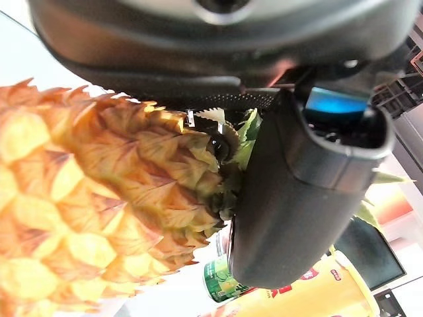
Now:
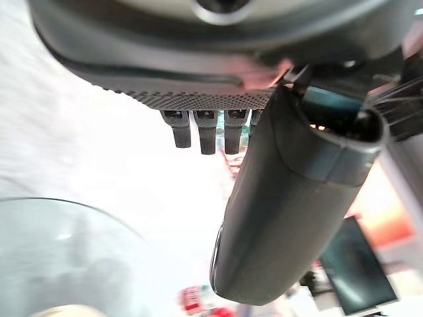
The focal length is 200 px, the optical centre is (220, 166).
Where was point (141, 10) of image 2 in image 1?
on the gripper
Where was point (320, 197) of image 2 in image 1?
on the gripper
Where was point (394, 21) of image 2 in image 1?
on the gripper
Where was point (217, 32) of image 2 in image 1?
on the gripper
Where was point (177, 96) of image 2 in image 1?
on the gripper
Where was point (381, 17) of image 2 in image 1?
on the gripper
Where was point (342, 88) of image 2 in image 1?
on the gripper
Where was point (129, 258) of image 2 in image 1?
hidden
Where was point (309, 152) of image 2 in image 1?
on the gripper
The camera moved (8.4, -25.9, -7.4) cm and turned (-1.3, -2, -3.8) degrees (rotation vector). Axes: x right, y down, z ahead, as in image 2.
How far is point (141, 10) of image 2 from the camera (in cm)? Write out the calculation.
Match in image 1: it moves with the camera, so can't triangulate
Depth ≈ 4.3 cm
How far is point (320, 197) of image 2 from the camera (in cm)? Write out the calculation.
Match in image 1: it moves with the camera, so can't triangulate
Depth ≈ 5.3 cm
